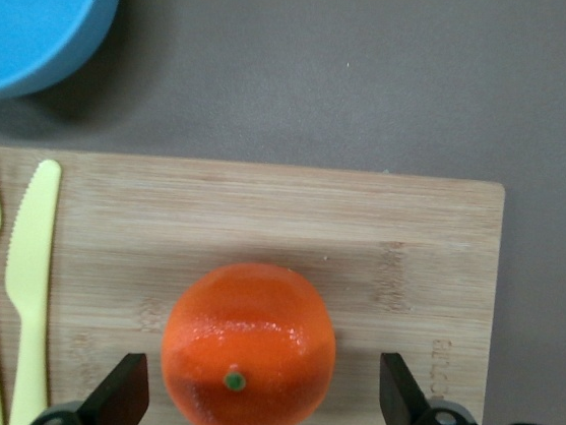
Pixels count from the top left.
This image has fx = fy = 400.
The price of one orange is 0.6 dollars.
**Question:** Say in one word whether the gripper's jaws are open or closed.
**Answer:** Open

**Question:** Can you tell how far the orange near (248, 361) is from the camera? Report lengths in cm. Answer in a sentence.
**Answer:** The distance from the camera to the orange near (248, 361) is 14.6 cm.

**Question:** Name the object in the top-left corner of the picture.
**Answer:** A blue bowl

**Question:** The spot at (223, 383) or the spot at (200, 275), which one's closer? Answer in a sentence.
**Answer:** Of the spot at (200, 275) and the spot at (223, 383), the one in front from the camera's view is the spot at (223, 383).

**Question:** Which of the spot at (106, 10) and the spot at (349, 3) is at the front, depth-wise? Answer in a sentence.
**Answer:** Comparing the spot at (106, 10) with the spot at (349, 3), the nearer to the camera is the spot at (106, 10).

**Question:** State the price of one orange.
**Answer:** 0.6 dollars

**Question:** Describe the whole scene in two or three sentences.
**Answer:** A light wooden cutting board lies on a grey surface, with a shiny orange fruit near its lower middle and a pale yellow-green serrated knife on its left side. Part of a blue bowl shows in the top-left corner. Two dark gripper fingers reach in from the bottom edge, one on each side of the fruit.

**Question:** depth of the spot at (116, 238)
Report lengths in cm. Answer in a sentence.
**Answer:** The camera is separated from the spot at (116, 238) by 20.3 cm.

